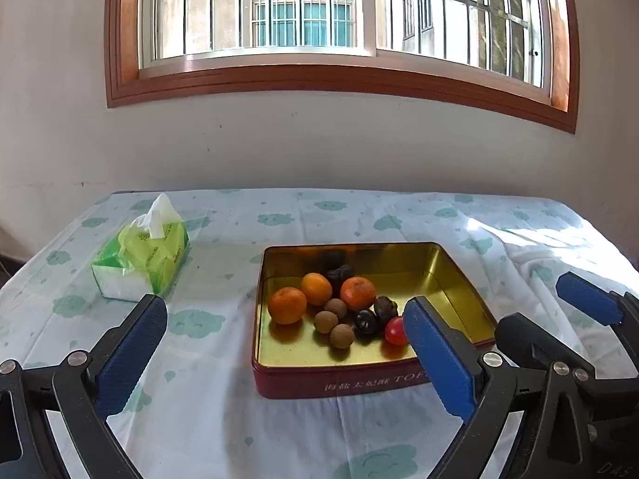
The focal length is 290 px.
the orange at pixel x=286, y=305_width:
4 centimeters
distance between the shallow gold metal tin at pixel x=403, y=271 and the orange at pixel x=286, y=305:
18 centimeters
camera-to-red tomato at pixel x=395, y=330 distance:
26 centimeters
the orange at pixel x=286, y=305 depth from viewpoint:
29 centimeters
